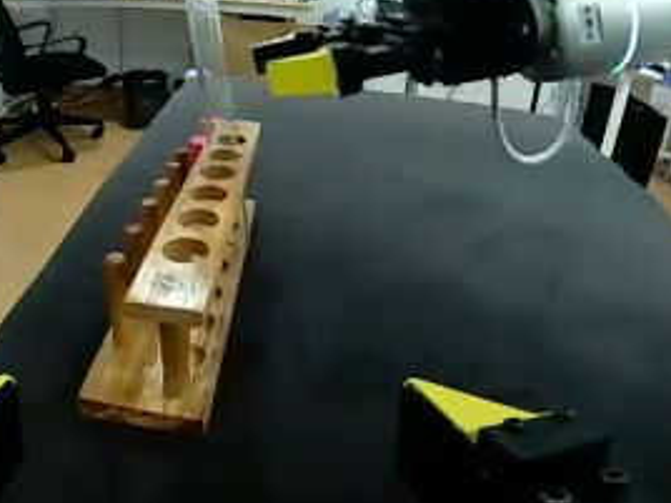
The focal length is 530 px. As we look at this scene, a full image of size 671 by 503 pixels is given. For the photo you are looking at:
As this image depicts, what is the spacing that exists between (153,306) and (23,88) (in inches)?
83.94

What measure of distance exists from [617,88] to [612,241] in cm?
222.7

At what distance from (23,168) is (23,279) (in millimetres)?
829

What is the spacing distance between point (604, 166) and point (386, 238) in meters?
0.49

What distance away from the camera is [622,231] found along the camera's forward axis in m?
0.56

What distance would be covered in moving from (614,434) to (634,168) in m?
2.67

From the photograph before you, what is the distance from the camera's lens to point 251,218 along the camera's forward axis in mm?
440

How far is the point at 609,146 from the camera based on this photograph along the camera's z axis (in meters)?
2.46

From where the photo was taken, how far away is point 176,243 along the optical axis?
254mm

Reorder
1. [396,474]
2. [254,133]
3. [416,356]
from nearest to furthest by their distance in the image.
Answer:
[396,474] → [416,356] → [254,133]

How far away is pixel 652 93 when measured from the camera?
2.50 metres

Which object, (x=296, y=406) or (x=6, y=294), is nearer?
(x=296, y=406)

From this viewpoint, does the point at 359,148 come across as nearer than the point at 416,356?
No

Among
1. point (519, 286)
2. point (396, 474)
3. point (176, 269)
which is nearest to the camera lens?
point (176, 269)

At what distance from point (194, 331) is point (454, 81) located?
0.23 meters

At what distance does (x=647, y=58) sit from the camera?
1.143ft

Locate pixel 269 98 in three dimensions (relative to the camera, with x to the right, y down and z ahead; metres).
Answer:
(-0.098, -0.235, 0.785)

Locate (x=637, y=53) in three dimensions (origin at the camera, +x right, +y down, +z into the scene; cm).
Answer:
(24.3, -13.9, 34.0)

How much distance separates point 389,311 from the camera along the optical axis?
376 mm

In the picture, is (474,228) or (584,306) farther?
(474,228)

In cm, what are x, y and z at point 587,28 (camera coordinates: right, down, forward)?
(18.5, -14.5, 31.7)

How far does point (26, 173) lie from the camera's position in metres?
1.96

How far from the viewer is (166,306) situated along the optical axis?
0.697 ft
